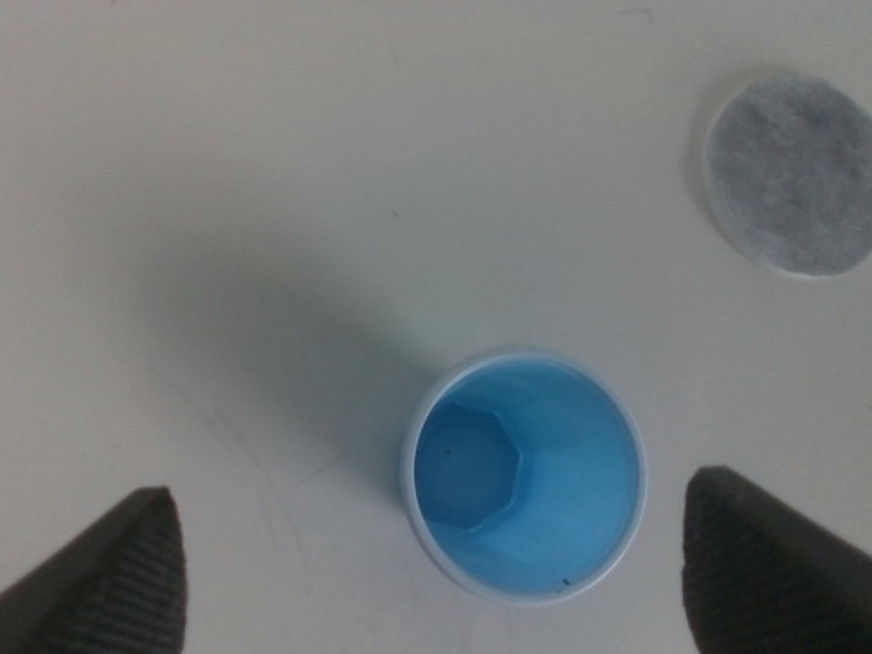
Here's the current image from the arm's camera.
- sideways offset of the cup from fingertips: Right 3.6 cm
